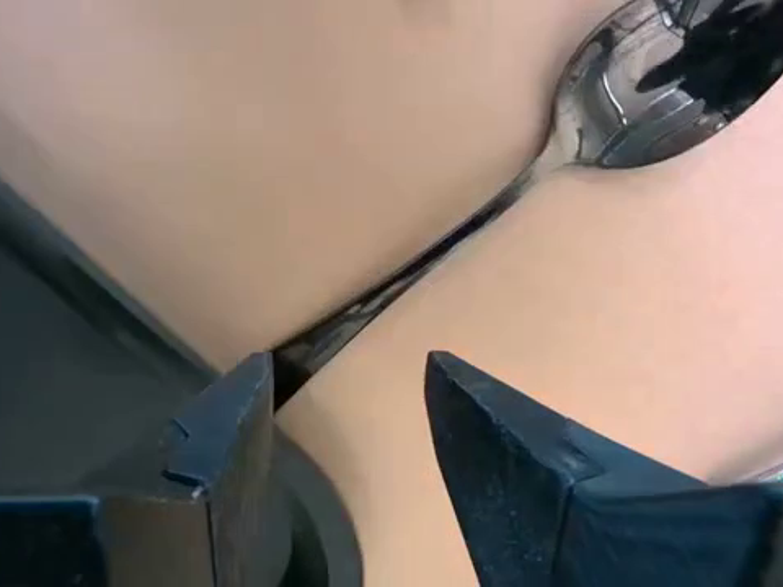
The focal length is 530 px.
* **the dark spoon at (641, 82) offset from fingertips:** 0.074 m to the right / 0.059 m up / 0.050 m forward.
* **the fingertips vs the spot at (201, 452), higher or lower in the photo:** Higher.
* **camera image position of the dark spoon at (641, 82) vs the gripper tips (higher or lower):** Higher.
